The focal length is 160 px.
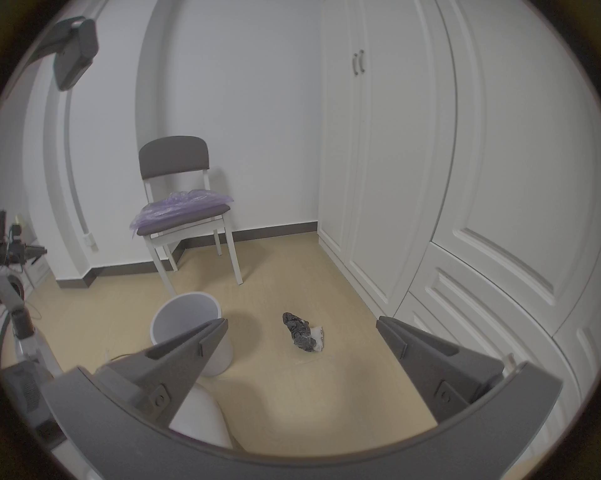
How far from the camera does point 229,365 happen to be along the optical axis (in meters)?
0.46

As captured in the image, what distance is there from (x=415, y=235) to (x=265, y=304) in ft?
2.23

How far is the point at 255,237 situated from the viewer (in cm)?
129.6

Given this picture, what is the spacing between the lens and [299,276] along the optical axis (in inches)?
36.18

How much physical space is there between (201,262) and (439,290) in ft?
4.08

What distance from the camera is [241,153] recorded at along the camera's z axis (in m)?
0.98

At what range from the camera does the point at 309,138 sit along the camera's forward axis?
1.06m

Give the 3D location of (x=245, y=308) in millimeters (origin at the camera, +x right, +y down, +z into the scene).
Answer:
(-256, 321, 706)

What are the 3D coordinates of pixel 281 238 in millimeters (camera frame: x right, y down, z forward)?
(-154, -18, 1336)

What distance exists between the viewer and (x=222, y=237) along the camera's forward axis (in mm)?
1204

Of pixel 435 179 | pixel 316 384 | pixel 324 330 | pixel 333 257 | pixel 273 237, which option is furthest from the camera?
pixel 273 237

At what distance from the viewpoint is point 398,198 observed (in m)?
0.46

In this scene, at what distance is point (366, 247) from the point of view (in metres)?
0.67

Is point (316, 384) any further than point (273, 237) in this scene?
No

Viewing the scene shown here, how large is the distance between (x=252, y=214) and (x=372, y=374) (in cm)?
119.6

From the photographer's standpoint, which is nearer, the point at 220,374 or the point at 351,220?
the point at 220,374

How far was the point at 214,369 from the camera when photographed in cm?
40.4

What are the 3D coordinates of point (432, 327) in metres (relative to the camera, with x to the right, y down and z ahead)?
(0.394, 0.259, 0.359)

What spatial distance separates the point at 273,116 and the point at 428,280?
1.22 metres

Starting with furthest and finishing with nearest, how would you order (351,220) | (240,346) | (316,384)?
(351,220) → (240,346) → (316,384)

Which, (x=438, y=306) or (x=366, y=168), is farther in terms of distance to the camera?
(x=366, y=168)

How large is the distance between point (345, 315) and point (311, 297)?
0.19 m

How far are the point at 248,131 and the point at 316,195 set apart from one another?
2.318ft
